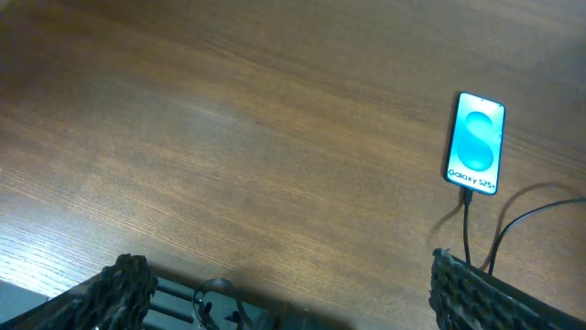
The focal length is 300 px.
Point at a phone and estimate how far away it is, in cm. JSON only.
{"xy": [472, 164], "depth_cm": 43.0}
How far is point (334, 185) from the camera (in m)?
0.408
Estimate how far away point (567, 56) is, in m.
0.529
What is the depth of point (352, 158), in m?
0.423
